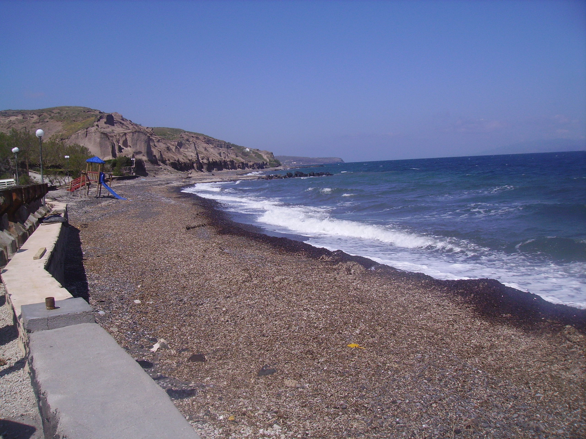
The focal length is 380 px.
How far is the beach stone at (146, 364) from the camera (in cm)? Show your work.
Endpoints: (135, 361), (154, 363)
True span ≈ 20.2 cm
Apparent span = √((154 - 135)² + (363 - 361)²) = 19 px
Depth = focal length · true span / apparent span = 380 · 20.2 / 19 = 404.0 cm
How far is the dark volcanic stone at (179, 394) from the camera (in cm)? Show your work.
Endpoints: (166, 392), (196, 391)
True span ≈ 29.6 cm
Apparent span = √((196 - 166)² + (392 - 391)²) = 30 px
Depth = focal length · true span / apparent span = 380 · 29.6 / 30 = 374.9 cm
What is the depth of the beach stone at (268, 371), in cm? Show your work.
Endpoints: (257, 374), (276, 371)
True span ≈ 21.3 cm
Apparent span = √((276 - 257)² + (374 - 371)²) = 19 px
Depth = focal length · true span / apparent span = 380 · 21.3 / 19 = 426.0 cm
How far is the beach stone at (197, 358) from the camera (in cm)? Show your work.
Endpoints: (187, 359), (206, 359)
True span ≈ 21.7 cm
Apparent span = 206 - 187 = 19 px
Depth = focal length · true span / apparent span = 380 · 21.7 / 19 = 434.0 cm
